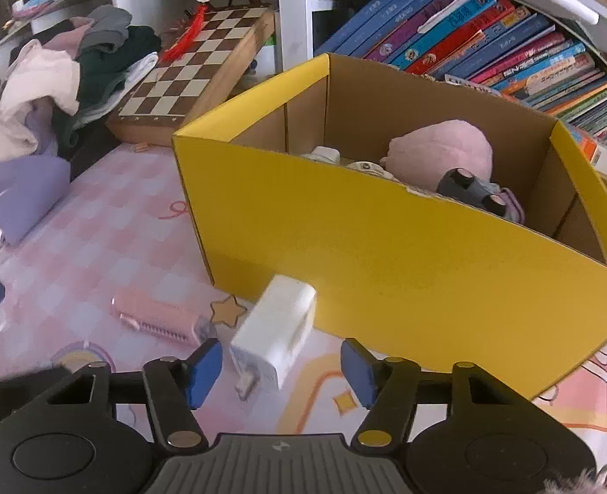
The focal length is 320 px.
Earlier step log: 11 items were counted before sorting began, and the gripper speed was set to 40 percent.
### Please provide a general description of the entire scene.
A black gripper with blue pads is positioned near a small white object on a pink and white patterned surface, beside a cylindrical pink item. A large open yellow box holding several items, including a soft-looking pink one, stands just beyond. In the background are a checkered board, a pile of clothes or fabric, and a row of colourful books.

### Say which is nearer to the lens: the spot at (406, 475) or the point near (277, 326).
spot at (406, 475)

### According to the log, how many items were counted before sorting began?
11 items

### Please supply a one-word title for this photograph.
Tidying

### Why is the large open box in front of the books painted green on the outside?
The outside of the large open box is yellow, not green.

